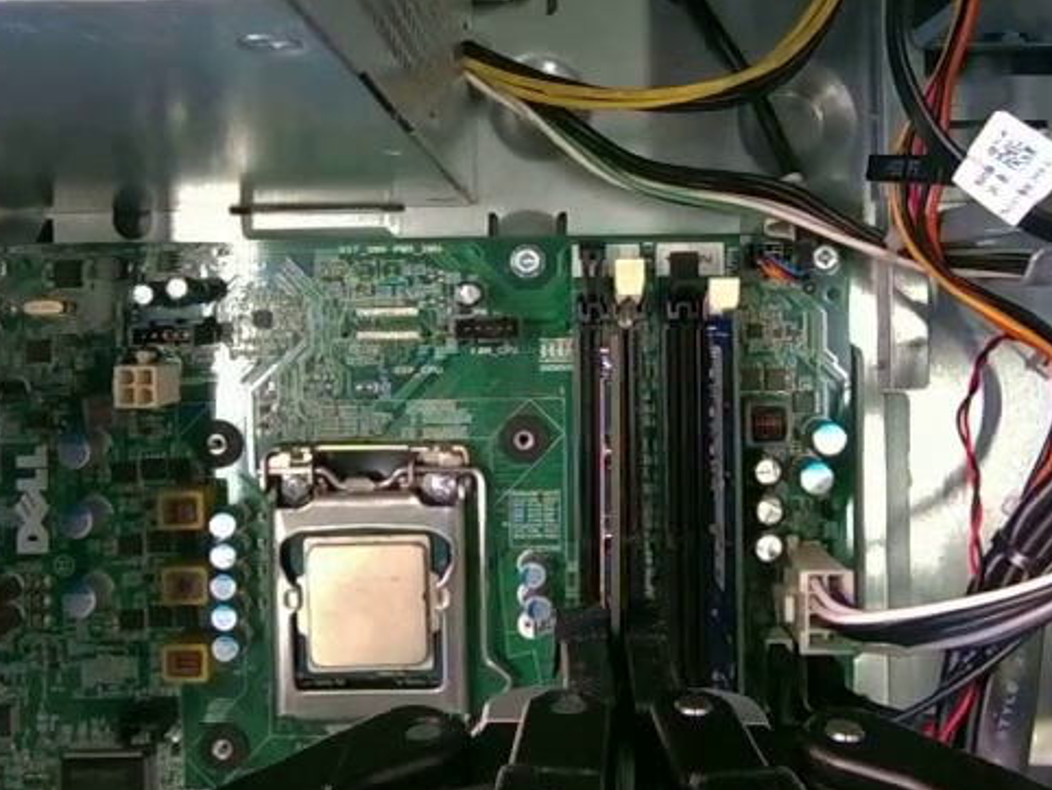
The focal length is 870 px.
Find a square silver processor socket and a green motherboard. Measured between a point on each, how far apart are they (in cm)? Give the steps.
Square silver processor socket: pixel (369, 583), depth ≈ 20.4 cm
Green motherboard: pixel (238, 496), depth ≈ 20.9 cm
Gap in the image plane ≈ 3.8 cm
Depth gap = 20.9 - 20.4 = 0.5 cm
Distance = √(gap in the image plane² + depth gap²) = √(3.8² + 0.5²) = 3.8 cm
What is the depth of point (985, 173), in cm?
13.8
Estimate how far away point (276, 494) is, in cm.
20.7
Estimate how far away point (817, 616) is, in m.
0.184
